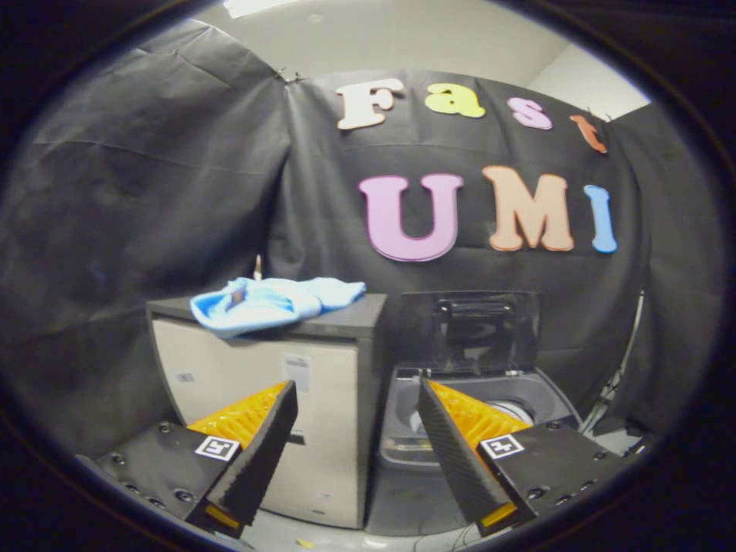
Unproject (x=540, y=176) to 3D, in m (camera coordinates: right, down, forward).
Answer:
(0.632, -0.425, 0.690)

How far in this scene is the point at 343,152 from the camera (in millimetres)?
810

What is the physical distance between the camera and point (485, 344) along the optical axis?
533 millimetres

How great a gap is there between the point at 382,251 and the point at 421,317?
0.317 metres

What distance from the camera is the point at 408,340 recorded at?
0.578 meters

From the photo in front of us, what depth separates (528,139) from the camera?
27.00 inches

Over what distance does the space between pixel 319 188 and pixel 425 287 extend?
20.67 inches

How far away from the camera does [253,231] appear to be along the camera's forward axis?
0.717 meters

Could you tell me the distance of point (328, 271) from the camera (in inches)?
32.74

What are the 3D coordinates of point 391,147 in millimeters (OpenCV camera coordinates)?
(84, -522, 780)

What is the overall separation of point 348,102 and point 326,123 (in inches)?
5.87

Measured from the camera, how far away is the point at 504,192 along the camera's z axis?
0.717 metres

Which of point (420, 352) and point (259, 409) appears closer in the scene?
point (259, 409)

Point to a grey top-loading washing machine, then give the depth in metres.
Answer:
(542, 391), 0.375 metres

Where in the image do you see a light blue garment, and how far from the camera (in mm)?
(274, 303), 279 mm

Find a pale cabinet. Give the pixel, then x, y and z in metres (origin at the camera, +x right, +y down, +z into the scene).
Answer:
[251, 376], at (-0.154, 0.149, 0.280)

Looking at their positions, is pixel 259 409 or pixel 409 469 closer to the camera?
pixel 259 409

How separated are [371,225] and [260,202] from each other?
370 mm

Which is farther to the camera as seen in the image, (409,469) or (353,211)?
(353,211)

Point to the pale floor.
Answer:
(343,540)

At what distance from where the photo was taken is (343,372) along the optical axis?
263 millimetres
